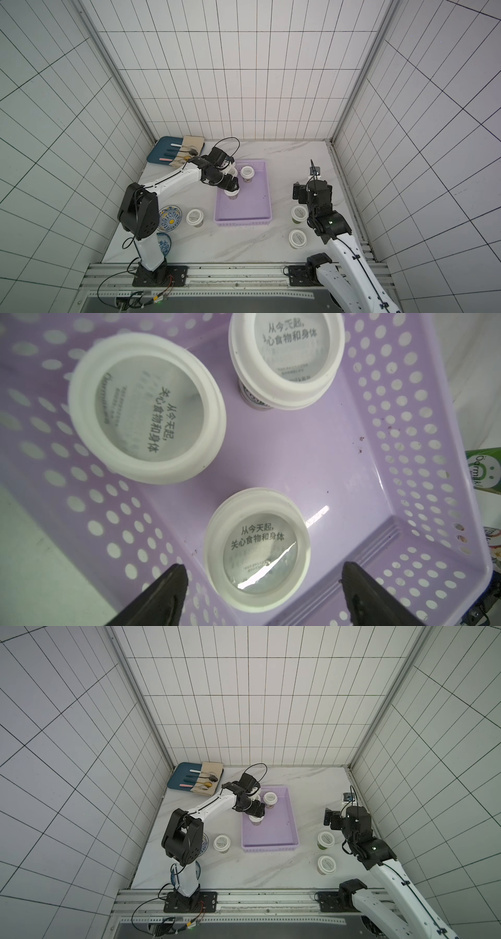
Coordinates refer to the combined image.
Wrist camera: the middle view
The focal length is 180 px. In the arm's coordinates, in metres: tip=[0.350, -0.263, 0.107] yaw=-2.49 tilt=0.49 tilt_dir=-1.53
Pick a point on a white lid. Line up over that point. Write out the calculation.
White lid: at (257, 549)
Where the gripper would land: (252, 557)
Gap right in the picture ~ 0.002 m
Gap up in the picture ~ 0.005 m
Picture right, in the arm's axes = (cos(yaw), sin(yaw)) = (cos(-2.49), sin(-2.49)) = (-0.795, -0.606)
Picture up, in the arm's axes = (-sin(yaw), cos(yaw)) = (0.606, -0.795)
Move = gap right * picture right + gap up * picture up = 0.002 * (-0.795, -0.606) + 0.005 * (0.606, -0.795) = (0.001, -0.005) m
Target = tip + move = (0.350, -0.263) + (0.001, -0.005) = (0.351, -0.268) m
Distance to move = sqrt(0.001**2 + (-0.005)**2) = 0.005 m
Already lined up (within 0.02 m)? 0.005 < 0.02, so yes
